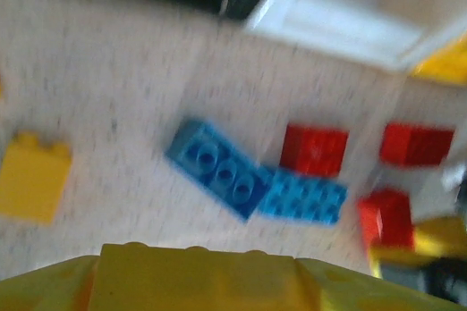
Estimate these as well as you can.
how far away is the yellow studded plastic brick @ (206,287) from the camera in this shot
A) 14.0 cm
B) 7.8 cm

B

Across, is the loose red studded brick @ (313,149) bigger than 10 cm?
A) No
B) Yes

A

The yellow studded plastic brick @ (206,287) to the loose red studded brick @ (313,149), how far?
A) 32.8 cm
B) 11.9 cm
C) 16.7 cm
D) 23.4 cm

C

